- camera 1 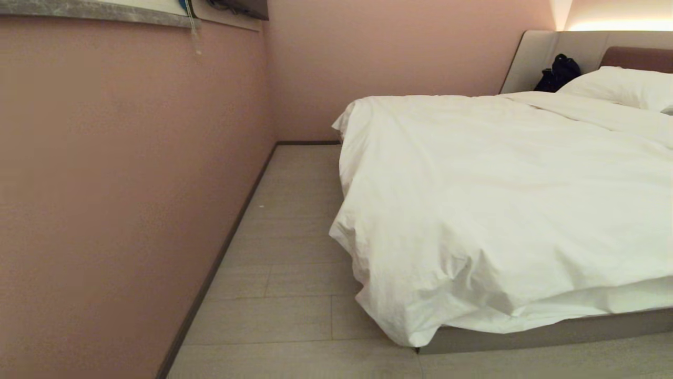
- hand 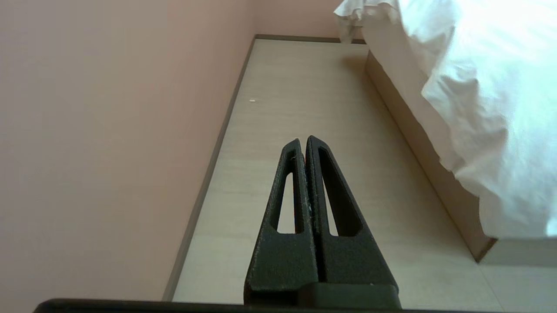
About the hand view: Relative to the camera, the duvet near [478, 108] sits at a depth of 53.7 centimeters.
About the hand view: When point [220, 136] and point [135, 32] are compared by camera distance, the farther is point [220, 136].
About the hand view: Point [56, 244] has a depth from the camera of 34.6 centimeters.
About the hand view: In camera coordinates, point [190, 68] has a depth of 83.1 centimeters.
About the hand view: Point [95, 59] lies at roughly 40.5 centimeters from the camera.
